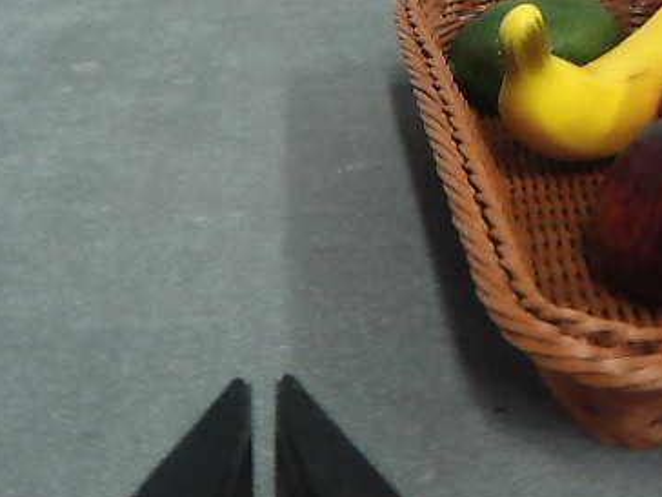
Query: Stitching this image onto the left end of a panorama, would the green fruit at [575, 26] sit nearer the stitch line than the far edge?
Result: Yes.
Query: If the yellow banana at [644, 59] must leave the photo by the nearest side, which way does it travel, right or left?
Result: Right.
